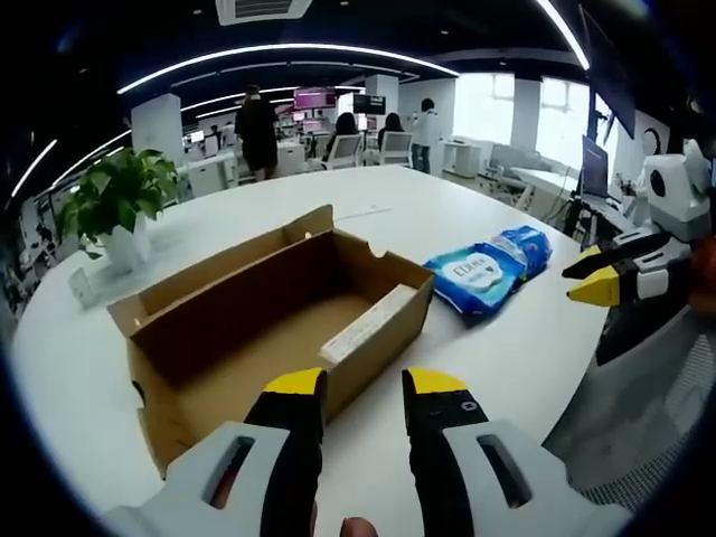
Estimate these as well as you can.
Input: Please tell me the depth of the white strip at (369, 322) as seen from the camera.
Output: 20.6 cm
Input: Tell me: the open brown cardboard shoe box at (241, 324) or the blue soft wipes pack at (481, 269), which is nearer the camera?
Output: The open brown cardboard shoe box
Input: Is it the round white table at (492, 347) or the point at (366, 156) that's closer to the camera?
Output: The round white table at (492, 347)
